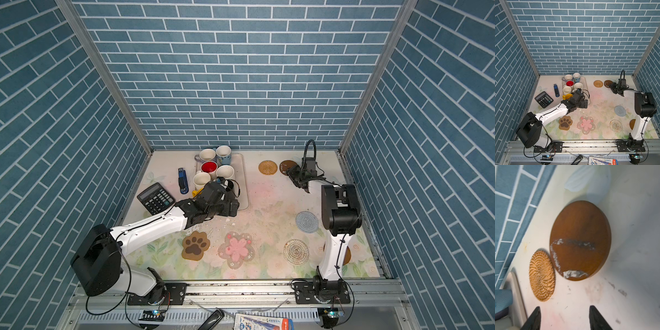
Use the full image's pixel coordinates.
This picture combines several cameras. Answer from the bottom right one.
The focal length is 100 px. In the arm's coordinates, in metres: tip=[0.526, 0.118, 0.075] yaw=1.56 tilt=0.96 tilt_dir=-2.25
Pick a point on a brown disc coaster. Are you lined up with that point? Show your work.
Brown disc coaster: pixel (580, 240)
Where the gripper would land, going straight down: (594, 296)
Gap right in the picture ≈ -0.012 m
Gap up in the picture ≈ 0.073 m
Picture right, in the arm's axes = (cos(yaw), sin(yaw)) = (cos(1.56), sin(1.56)) = (0.011, 1.000)
Picture up, in the arm's axes = (-sin(yaw), cos(yaw)) = (-1.000, 0.011)
Move = gap right × picture right + gap up × picture up = -0.012 × (0.011, 1.000) + 0.073 × (-1.000, 0.011) = (-0.073, -0.011) m
New position = tip + move = (0.526, 0.118) + (-0.073, -0.011) = (0.453, 0.107) m
Distance to move = √((-0.073)² + (-0.011)²) = 0.074 m
Lined up (within 0.02 m)? 0.074 ≥ 0.02, so no
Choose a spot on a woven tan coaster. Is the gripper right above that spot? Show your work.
Woven tan coaster: pixel (541, 275)
Where the gripper would land, going straight down: (594, 296)
Gap right in the picture ≈ -0.124 m
Gap up in the picture ≈ 0.016 m
Picture right, in the arm's axes = (cos(yaw), sin(yaw)) = (cos(1.56), sin(1.56)) = (0.011, 1.000)
Picture up, in the arm's axes = (-sin(yaw), cos(yaw)) = (-1.000, 0.011)
Move = gap right × picture right + gap up × picture up = -0.124 × (0.011, 1.000) + 0.016 × (-1.000, 0.011) = (-0.017, -0.124) m
New position = tip + move = (0.526, 0.118) + (-0.017, -0.124) = (0.509, -0.006) m
Distance to move = √((-0.017)² + (-0.124)²) = 0.125 m
Lined up (within 0.02 m)? 0.125 ≥ 0.02, so no
